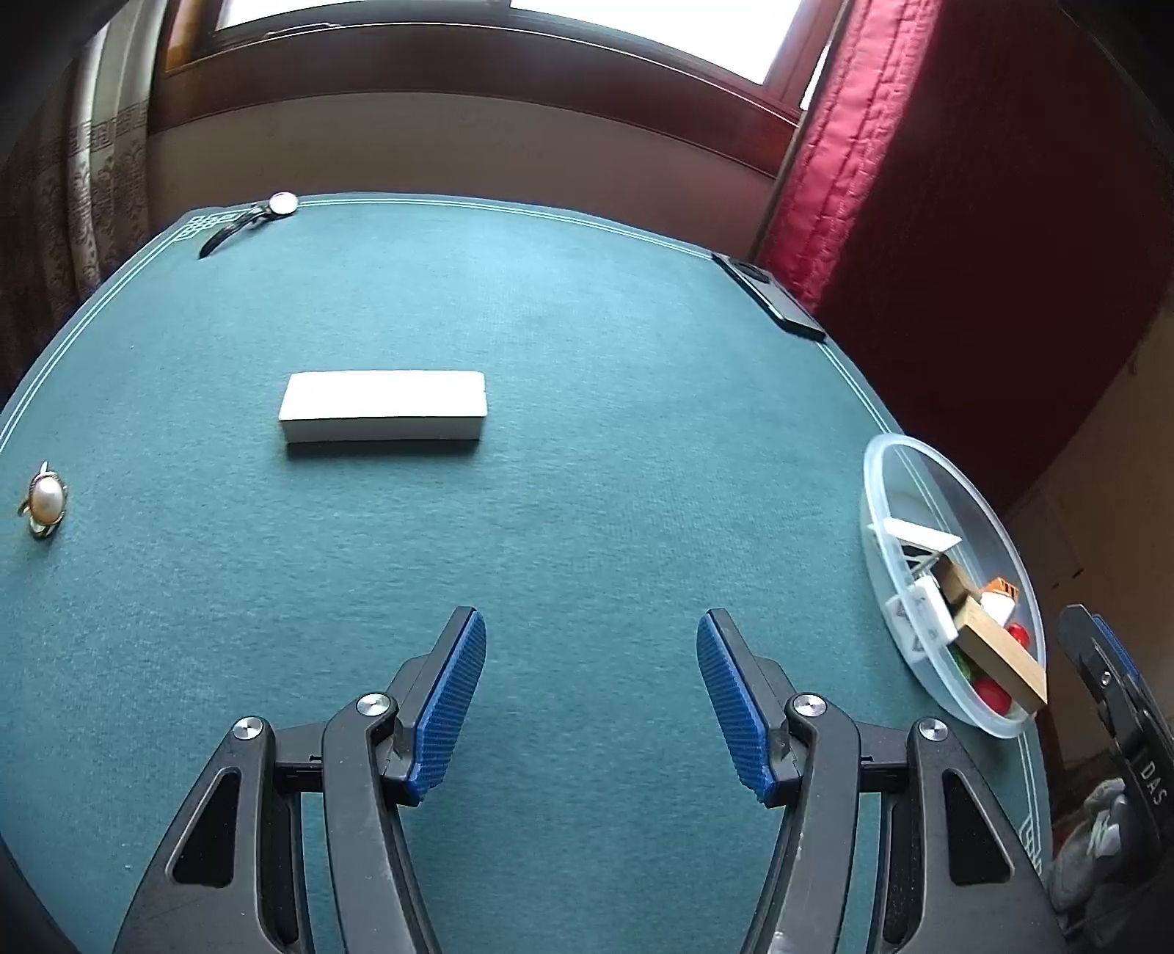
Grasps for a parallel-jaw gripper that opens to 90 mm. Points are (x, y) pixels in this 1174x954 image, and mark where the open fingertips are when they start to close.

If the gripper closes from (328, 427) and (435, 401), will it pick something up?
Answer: No

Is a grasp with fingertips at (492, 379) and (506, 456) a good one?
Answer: No

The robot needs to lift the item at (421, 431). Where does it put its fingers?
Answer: [[370, 481], [382, 363]]

